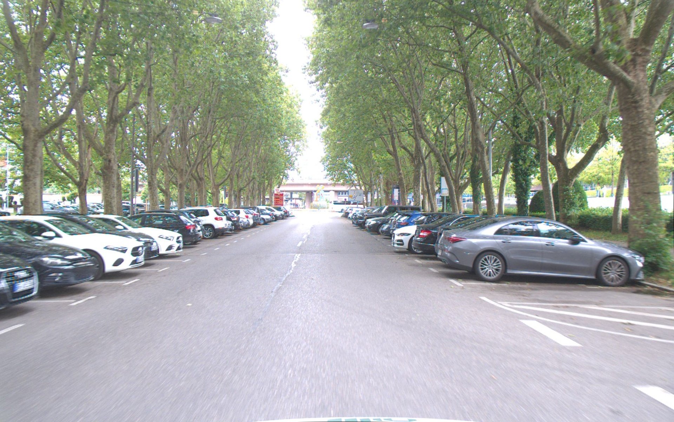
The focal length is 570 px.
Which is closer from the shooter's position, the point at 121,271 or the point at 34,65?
the point at 121,271

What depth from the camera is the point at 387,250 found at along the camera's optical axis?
21.2m

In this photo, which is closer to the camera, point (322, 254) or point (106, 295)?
point (106, 295)

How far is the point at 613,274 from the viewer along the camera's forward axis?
12601 mm

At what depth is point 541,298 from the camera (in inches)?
402

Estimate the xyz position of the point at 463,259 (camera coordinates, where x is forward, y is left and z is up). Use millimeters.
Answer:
(12760, -2716, -1117)

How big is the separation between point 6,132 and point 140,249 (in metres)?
35.3

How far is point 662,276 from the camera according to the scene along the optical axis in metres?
12.9

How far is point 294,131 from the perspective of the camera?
76939 millimetres

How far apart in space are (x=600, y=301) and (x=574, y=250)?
9.11 feet

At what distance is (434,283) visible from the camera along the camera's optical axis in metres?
11.9

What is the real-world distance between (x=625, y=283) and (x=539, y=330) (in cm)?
683

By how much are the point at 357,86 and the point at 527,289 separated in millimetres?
30751

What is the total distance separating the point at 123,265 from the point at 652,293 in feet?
36.8

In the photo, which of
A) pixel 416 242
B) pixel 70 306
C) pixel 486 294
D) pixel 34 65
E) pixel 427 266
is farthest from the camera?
pixel 34 65

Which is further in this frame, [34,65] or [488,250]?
[34,65]

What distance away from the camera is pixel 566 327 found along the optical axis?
25.0 feet

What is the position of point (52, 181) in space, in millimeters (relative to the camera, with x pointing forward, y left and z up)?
(79043, 40419, 3481)

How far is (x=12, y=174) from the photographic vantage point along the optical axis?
241ft

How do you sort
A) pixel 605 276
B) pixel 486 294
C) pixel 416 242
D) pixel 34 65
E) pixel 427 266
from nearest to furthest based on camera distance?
pixel 486 294 < pixel 605 276 < pixel 427 266 < pixel 416 242 < pixel 34 65

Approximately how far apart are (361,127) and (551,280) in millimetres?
31022

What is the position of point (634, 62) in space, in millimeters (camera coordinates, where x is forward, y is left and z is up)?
(14205, -7315, 3457)

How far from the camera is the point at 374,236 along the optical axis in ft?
104
